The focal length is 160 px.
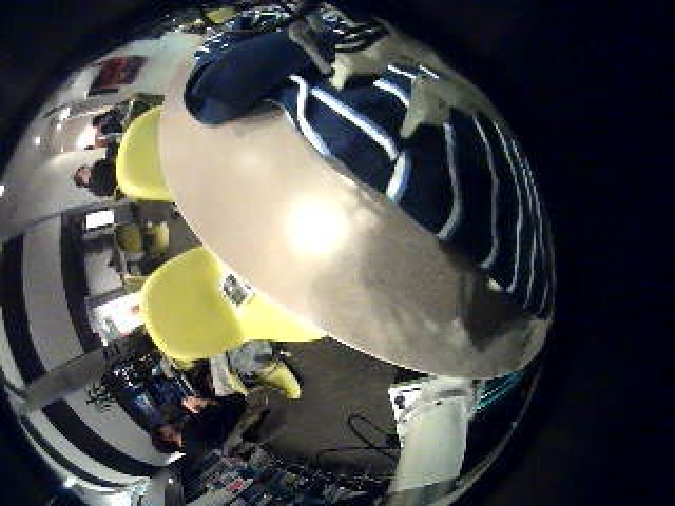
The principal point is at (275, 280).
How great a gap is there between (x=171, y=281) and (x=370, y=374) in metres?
1.300

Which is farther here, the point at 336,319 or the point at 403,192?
the point at 336,319

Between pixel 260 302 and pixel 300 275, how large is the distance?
21.06 inches

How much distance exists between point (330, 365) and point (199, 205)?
4.165ft

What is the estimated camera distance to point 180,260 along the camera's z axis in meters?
0.606

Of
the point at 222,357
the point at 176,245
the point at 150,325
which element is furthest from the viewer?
the point at 176,245

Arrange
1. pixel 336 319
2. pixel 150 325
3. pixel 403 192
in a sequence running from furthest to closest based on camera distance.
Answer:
1. pixel 150 325
2. pixel 336 319
3. pixel 403 192

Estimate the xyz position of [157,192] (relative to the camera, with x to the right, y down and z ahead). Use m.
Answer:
(-0.315, -0.236, 0.328)

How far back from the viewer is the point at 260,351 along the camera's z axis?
1.068 meters

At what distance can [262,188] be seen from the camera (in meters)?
0.111

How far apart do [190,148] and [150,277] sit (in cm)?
56.6

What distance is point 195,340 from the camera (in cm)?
60.3

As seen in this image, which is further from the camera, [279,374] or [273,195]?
[279,374]

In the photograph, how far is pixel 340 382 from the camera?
1.047 metres

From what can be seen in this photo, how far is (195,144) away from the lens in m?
0.143

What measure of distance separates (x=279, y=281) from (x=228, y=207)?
0.276ft

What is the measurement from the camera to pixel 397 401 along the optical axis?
0.133 m

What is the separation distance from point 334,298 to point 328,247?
34mm

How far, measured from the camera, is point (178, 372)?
1064 mm

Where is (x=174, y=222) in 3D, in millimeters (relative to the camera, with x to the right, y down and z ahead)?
(-1445, -841, 1970)

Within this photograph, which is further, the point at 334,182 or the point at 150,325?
the point at 150,325

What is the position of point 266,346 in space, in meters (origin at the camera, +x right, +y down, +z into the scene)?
(-0.053, 0.485, 1.099)

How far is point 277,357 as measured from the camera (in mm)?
1299
